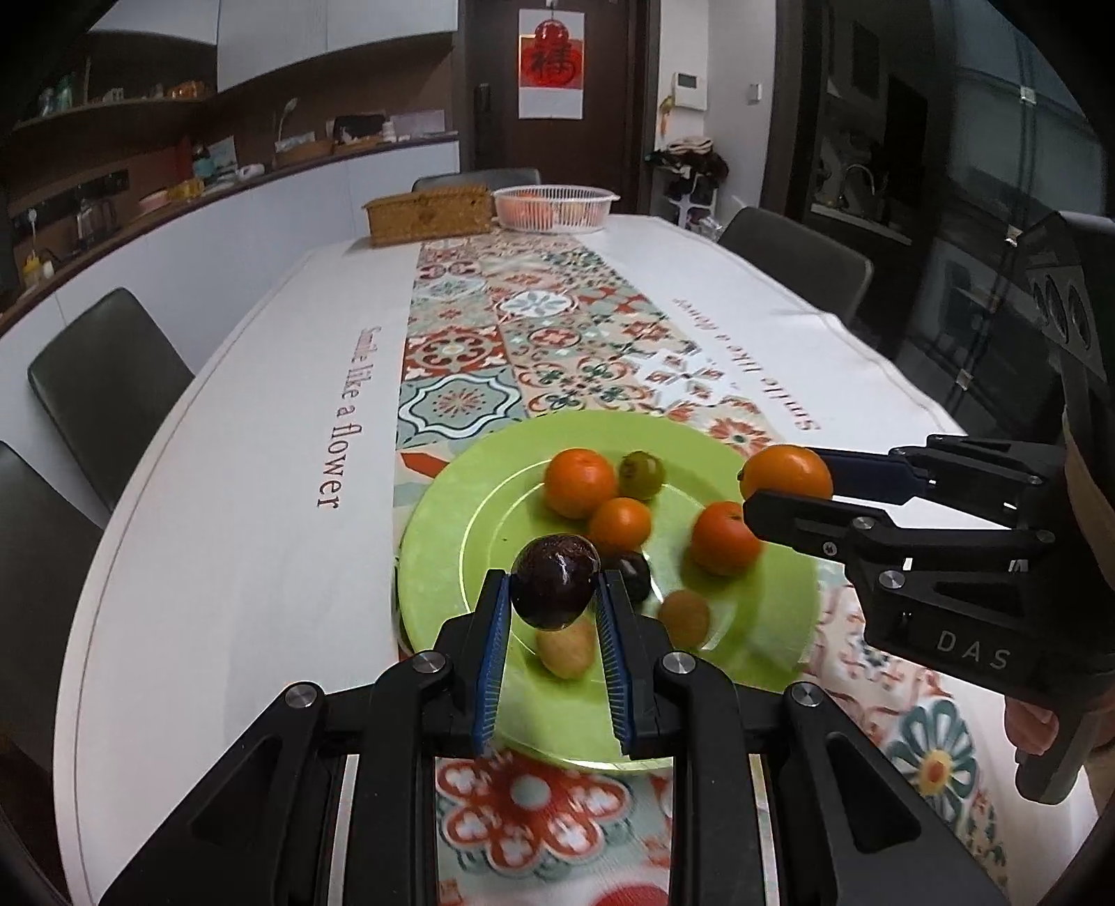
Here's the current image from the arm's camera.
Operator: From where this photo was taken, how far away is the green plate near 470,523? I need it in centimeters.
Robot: 22.7
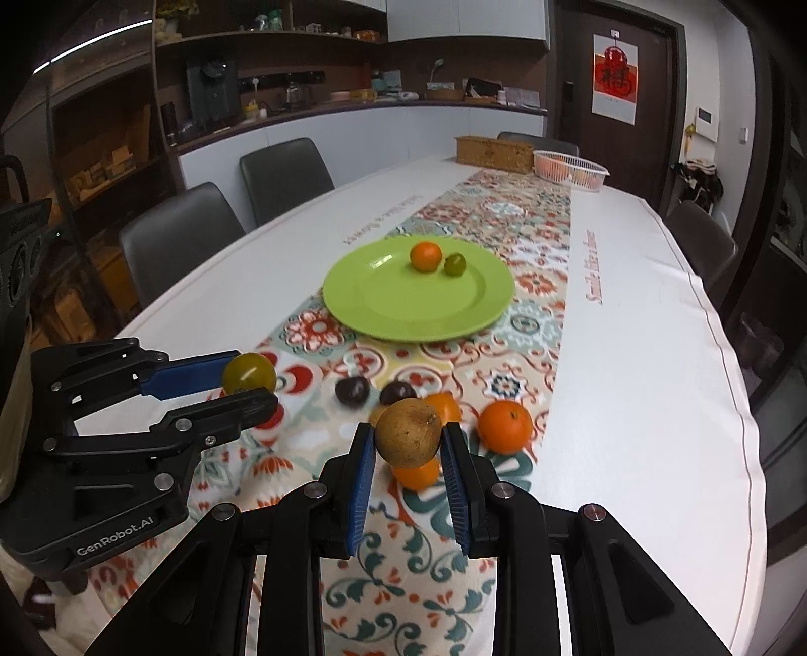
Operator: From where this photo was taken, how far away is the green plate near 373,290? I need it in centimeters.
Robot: 36.1
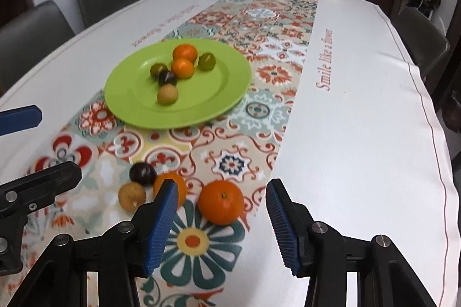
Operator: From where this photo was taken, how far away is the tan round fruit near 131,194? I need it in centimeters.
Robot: 19.0
